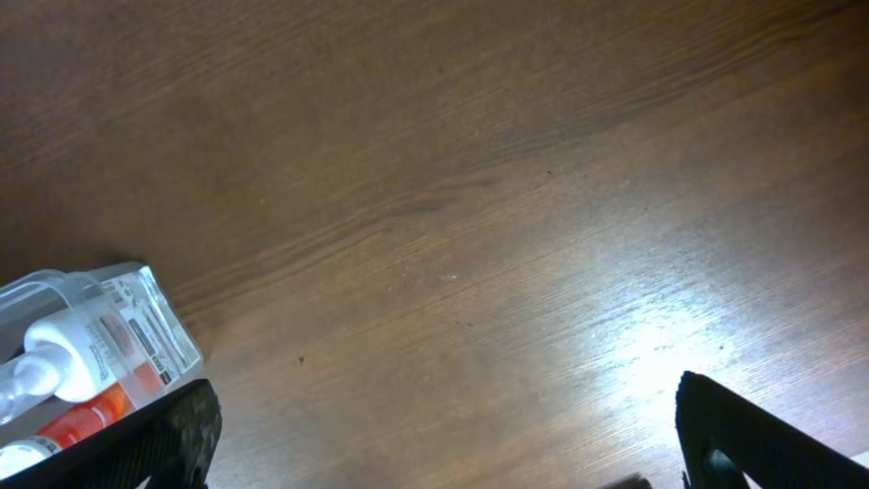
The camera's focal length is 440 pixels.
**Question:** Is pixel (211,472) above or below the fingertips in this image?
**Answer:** Below.

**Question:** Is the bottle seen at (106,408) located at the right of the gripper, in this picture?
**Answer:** No.

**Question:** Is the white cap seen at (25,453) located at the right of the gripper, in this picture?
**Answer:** No.

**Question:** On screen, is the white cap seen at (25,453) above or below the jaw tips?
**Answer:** Below.

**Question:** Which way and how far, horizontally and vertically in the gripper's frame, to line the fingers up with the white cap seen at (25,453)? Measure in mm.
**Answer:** 238 mm to the left, 148 mm down.

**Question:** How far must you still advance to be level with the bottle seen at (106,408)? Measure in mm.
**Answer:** Approximately 160 mm.

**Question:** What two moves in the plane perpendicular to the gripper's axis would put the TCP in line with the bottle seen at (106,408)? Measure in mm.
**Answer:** 232 mm to the left, 165 mm down.

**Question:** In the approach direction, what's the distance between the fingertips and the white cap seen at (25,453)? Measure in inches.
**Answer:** Approximately 4.3 in.

